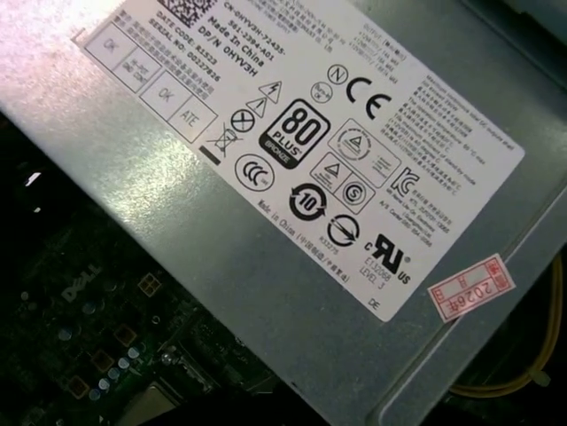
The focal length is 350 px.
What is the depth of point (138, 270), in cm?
20.1
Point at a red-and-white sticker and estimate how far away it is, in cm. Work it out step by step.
Location: (487, 280)
Edges: (436, 306), (507, 270)
Size in pixels = sqrt((507 - 436)^2 + (306 - 270)^2) = 80 px
Physical size: about 1.5 cm
Distance from the camera = focal length * physical size / size in pixels = 350 * 1.5 / 80 = 6.6 cm
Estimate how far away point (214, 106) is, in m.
0.07
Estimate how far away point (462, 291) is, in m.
0.06
